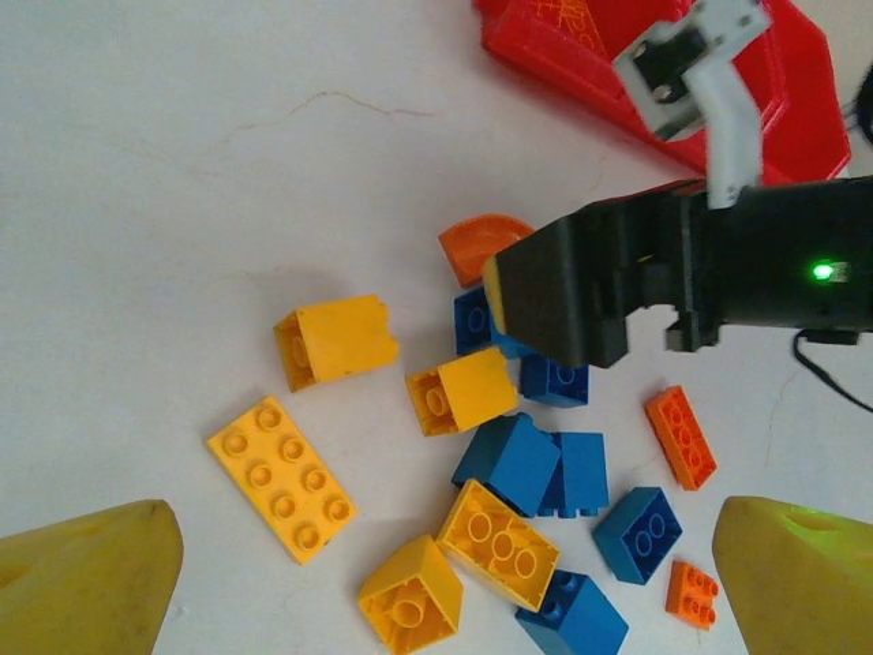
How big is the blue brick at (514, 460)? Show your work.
True size: about 4.3 cm
Edge pixels: (471, 441), (551, 476)
Size in the image = sqrt((551 - 471)^2 + (476 - 441)^2) = 87 px
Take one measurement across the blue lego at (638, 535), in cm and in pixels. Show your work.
True size: about 5.2 cm
Edge pixels: (611, 567), (667, 502)
Size in the image = sqrt((667 - 611)^2 + (567 - 502)^2) = 86 px
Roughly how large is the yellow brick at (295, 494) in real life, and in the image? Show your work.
True size: about 6.2 cm
Edge pixels: (239, 418), (329, 540)
Size in the image = sqrt((329 - 239)^2 + (540 - 418)^2) = 152 px
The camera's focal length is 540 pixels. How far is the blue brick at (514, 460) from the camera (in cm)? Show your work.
Distance from the camera = focal length * true size / size in the image = 540 * 4.3 / 87 = 26.7 cm
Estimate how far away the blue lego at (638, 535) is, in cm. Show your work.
Distance from the camera = focal length * true size / size in the image = 540 * 5.2 / 86 = 32.7 cm
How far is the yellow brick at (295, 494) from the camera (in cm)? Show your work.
Distance from the camera = focal length * true size / size in the image = 540 * 6.2 / 152 = 22.0 cm
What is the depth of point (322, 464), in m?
0.23
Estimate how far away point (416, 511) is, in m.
0.26
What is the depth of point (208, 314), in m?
0.23
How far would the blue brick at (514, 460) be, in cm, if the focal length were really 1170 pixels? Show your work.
Distance from the camera = focal length * true size / size in the image = 1170 * 4.3 / 87 = 57.8 cm
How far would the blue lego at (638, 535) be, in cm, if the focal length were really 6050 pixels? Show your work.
Distance from the camera = focal length * true size / size in the image = 6050 * 5.2 / 86 = 365.8 cm
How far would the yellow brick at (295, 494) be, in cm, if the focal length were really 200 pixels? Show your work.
Distance from the camera = focal length * true size / size in the image = 200 * 6.2 / 152 = 8.2 cm
